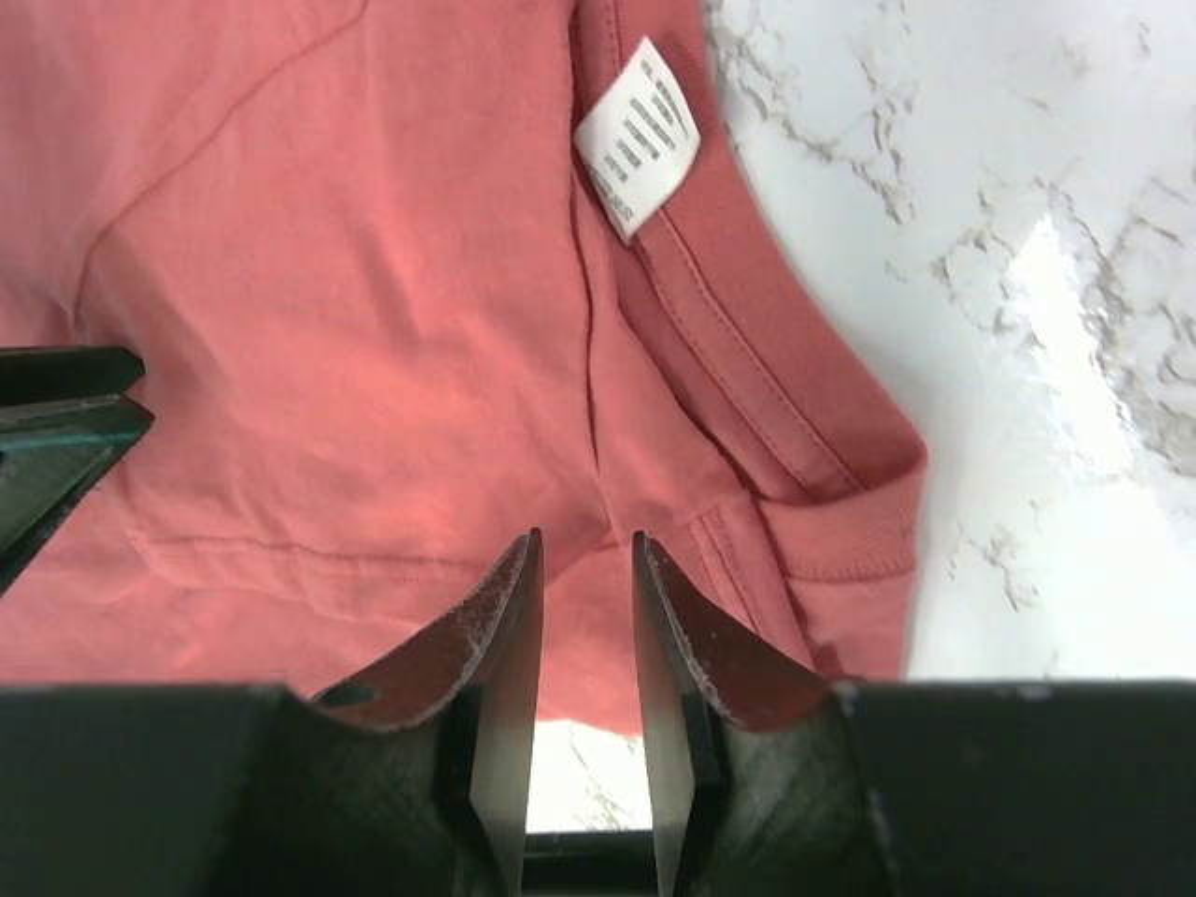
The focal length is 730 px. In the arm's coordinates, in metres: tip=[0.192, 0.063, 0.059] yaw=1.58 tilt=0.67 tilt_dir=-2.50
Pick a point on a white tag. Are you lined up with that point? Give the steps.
White tag: at (638, 141)
Spot straight below the gripper: (654, 482)
Offset right in the picture ≈ -0.005 m
Offset up in the picture ≈ 0.080 m
Picture right, in the arm's axes = (cos(yaw), sin(yaw)) = (cos(1.58), sin(1.58)) = (-0.009, 1.000)
Picture up, in the arm's axes = (-sin(yaw), cos(yaw)) = (-1.000, -0.009)
Move = offset right × picture right + offset up × picture up = -0.005 × (-0.009, 1.000) + 0.080 × (-1.000, -0.009) = (-0.080, -0.006) m
New position = tip + move = (0.192, 0.063) + (-0.080, -0.006) = (0.112, 0.057) m
Distance to move = √((-0.080)² + (-0.006)²) = 0.080 m
Lined up (within 0.02 m)? 0.080 ≥ 0.02, so no
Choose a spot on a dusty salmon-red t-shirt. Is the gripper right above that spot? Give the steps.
Dusty salmon-red t-shirt: at (322, 206)
Spot straight below the gripper: (654, 482)
Offset right in the picture ≈ -0.102 m
Offset up in the picture ≈ 0.067 m
Picture right, in the arm's axes = (cos(yaw), sin(yaw)) = (cos(1.58), sin(1.58)) = (-0.009, 1.000)
Picture up, in the arm's axes = (-sin(yaw), cos(yaw)) = (-1.000, -0.009)
Move = offset right × picture right + offset up × picture up = -0.102 × (-0.009, 1.000) + 0.067 × (-1.000, -0.009) = (-0.066, -0.103) m
New position = tip + move = (0.192, 0.063) + (-0.066, -0.103) = (0.126, -0.040) m
Distance to move = √((-0.066)² + (-0.103)²) = 0.122 m
Lined up (within 0.02 m)? 0.122 ≥ 0.02, so no
